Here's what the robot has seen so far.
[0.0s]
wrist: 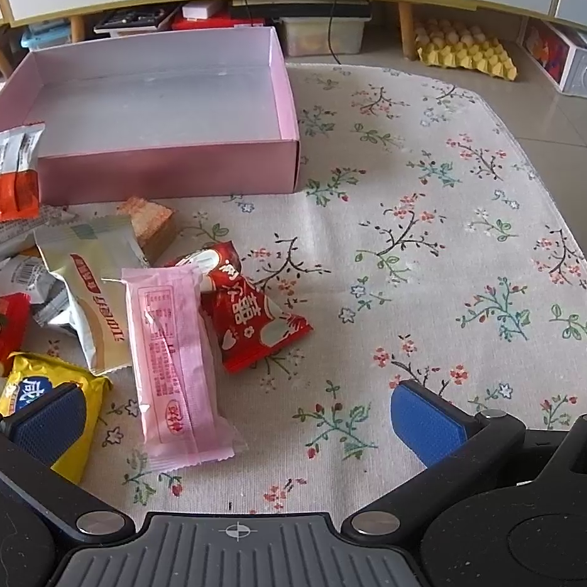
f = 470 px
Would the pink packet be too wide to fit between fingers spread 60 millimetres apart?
no
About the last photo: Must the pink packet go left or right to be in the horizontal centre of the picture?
right
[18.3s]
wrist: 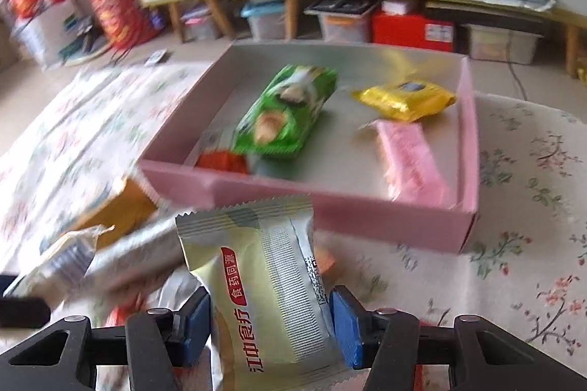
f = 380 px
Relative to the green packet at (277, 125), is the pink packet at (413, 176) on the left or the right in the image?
right
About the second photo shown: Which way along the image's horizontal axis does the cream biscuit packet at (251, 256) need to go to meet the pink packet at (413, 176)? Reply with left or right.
right
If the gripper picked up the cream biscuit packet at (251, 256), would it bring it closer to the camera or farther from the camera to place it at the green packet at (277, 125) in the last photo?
farther
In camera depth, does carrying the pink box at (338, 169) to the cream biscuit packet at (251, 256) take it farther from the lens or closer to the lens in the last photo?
closer
